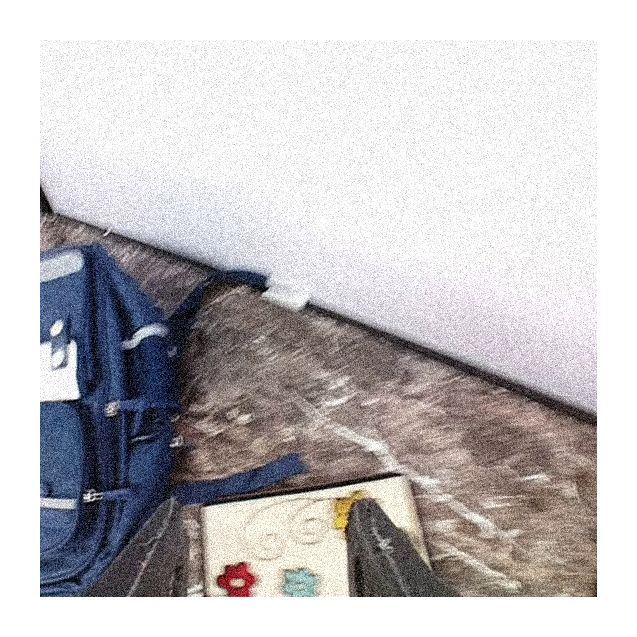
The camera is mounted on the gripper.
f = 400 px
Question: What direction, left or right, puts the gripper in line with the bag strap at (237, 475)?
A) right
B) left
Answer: B

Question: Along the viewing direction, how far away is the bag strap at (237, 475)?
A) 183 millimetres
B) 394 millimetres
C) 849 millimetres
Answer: B

